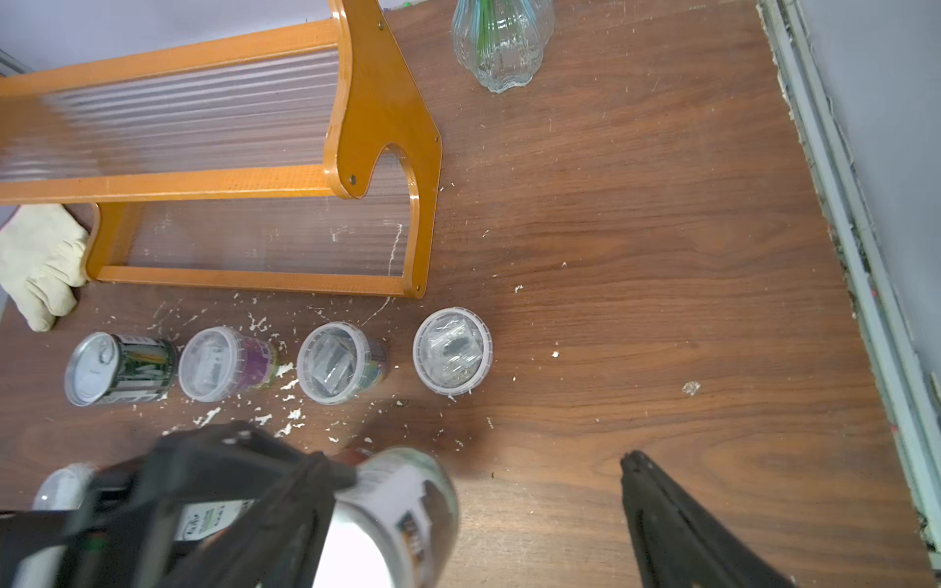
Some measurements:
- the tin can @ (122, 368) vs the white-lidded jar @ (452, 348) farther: tin can
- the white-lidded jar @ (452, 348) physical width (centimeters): 7.0
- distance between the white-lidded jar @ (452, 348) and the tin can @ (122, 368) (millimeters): 385
